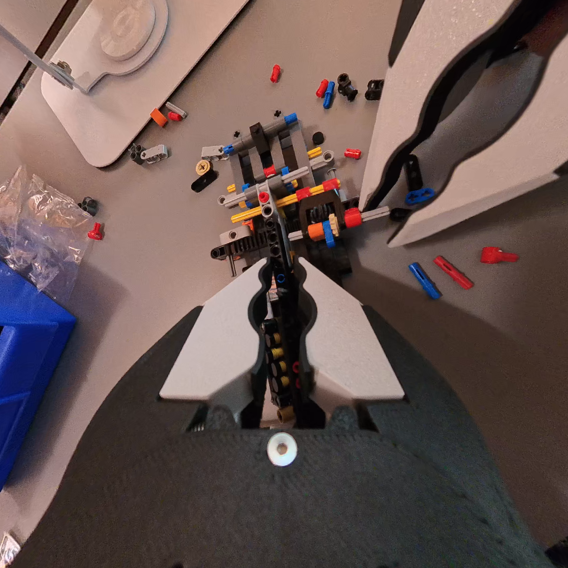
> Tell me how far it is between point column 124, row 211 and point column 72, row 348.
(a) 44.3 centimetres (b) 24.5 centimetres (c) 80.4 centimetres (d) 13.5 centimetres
(d) 13.5 centimetres
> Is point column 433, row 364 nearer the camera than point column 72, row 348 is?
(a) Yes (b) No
(a) Yes
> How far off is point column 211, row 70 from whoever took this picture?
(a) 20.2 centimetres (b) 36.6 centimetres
(a) 20.2 centimetres
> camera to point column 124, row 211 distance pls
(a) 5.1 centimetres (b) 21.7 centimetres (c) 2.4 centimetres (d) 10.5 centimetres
(b) 21.7 centimetres
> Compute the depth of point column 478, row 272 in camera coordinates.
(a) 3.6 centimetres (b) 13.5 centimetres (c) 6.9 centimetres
(b) 13.5 centimetres
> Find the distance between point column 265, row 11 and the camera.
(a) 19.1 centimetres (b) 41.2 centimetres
(a) 19.1 centimetres
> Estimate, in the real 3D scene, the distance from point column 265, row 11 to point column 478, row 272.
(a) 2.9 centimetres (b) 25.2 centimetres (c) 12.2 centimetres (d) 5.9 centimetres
(b) 25.2 centimetres
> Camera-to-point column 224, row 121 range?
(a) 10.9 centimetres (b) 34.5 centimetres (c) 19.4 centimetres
(c) 19.4 centimetres
